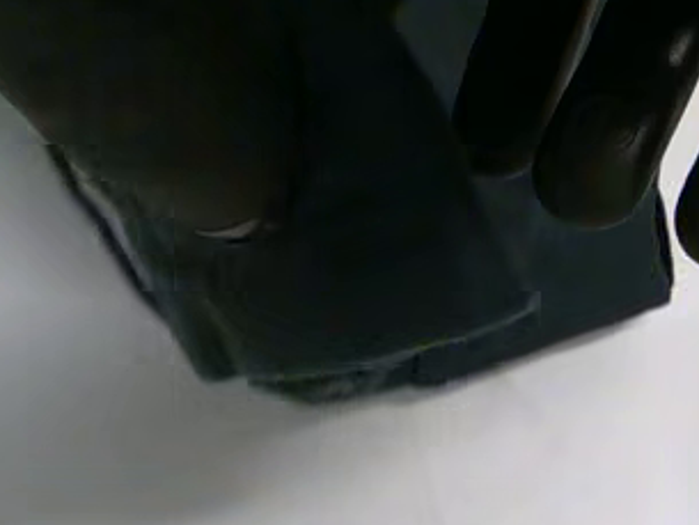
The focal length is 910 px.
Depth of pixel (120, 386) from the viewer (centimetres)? Roughly 27.4cm from the viewpoint.
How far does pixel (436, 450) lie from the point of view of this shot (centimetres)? Estimated at 32.9cm.
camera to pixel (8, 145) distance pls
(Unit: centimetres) Maybe 28.0cm.
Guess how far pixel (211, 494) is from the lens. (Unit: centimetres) 27.9cm.
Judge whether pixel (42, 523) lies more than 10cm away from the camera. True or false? true
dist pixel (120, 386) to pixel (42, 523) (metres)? 0.043m or so.
